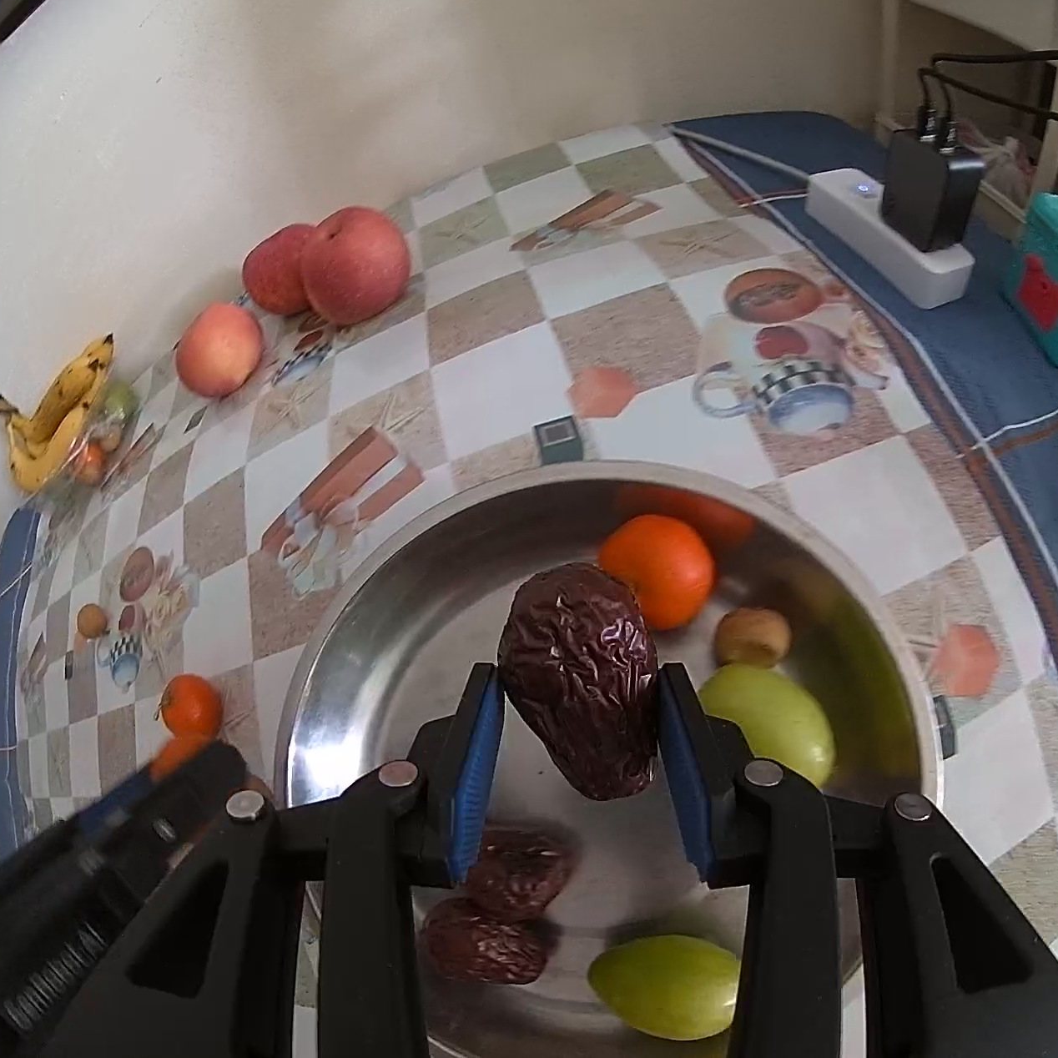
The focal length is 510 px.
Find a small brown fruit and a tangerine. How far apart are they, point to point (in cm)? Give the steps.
Small brown fruit: at (749, 634), depth ~ 16.3 cm
Tangerine: at (661, 558), depth ~ 16.6 cm
Difference in the image plane ~ 4.0 cm
Depth difference = 16.6 - 16.3 = 0.3 cm
Total distance = sqrt(difference in the image plane**2 + depth difference**2) = sqrt(4.0**2 + 0.3**2) = 4.0 cm
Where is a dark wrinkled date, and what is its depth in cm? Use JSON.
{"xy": [517, 875], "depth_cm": 14.1}
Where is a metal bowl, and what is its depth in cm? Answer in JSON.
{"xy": [388, 660], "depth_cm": 20.2}
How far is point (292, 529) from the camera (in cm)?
24.8
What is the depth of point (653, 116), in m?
0.348
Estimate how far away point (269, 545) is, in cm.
24.9
